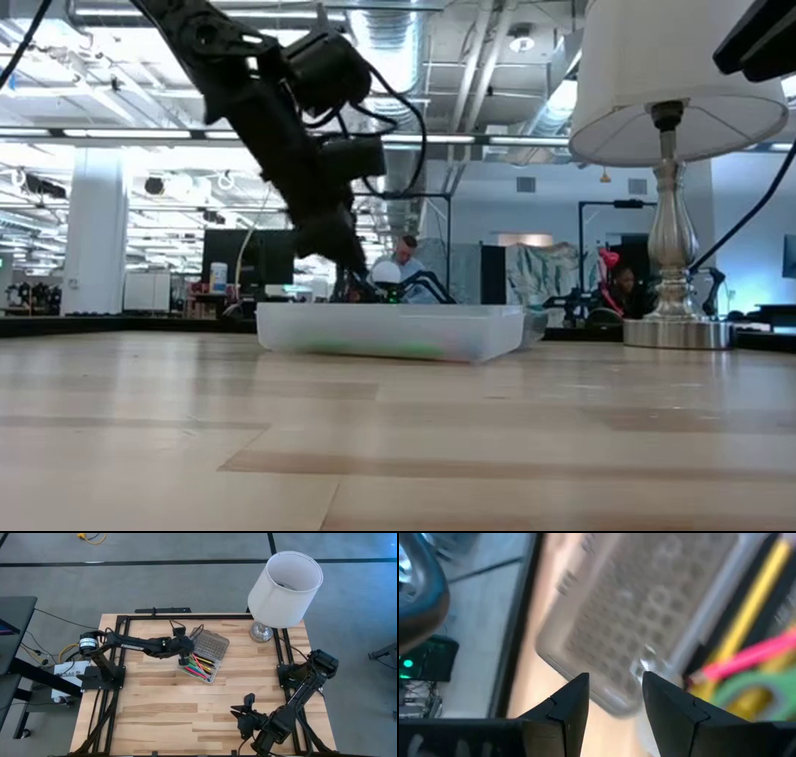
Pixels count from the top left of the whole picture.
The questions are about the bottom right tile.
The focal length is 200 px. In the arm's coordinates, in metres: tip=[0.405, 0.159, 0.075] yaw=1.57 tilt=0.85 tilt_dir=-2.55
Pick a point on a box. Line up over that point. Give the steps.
Box: at (648, 626)
Going straight down, the gripper lands at: (659, 694)
Error right in the image ≈ -0.003 m
Error up in the image ≈ 0.061 m
Image right, in the arm's axes = (cos(yaw), sin(yaw)) = (cos(1.57), sin(1.57)) = (0.001, 1.000)
Image up, in the arm's axes = (-sin(yaw), cos(yaw)) = (-1.000, 0.001)
Move = error right · image right + error up · image up = -0.003 · (0.001, 1.000) + 0.061 · (-1.000, 0.001) = (-0.061, -0.003) m
Goal = tip + move = (0.405, 0.159) + (-0.061, -0.003) = (0.344, 0.156) m
Length of the move = √((-0.061)² + (-0.003)²) = 0.061 m
Lined up before the move (within 0.02 m)? 0.061 ≥ 0.02, so no
